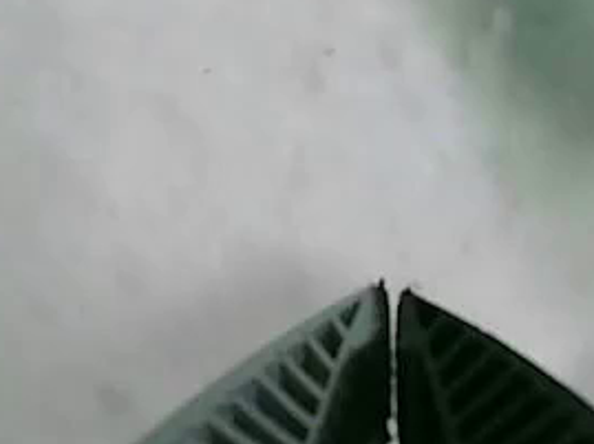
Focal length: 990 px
[request] The surface at [345, 255] closer than 30 centimeters to the lens? Answer yes or no.
[reply] yes
[request] As seen in the photo, which lies farther from the camera: the surface at [436, 400] or the surface at [224, 89]? Reply in plain English.
[reply] That's the surface at [224, 89].
[request] Estimate the real-world distance between the surface at [436, 400] and the surface at [25, 168]. Give it in centimeters. Roughly is fine. Reply in plain English.
[reply] Around 8 centimeters.
[request] How do the surface at [25, 168] and the surface at [542, 120] compare, which is closer to the camera? Reply in plain English.
[reply] Looks like the surface at [542, 120].
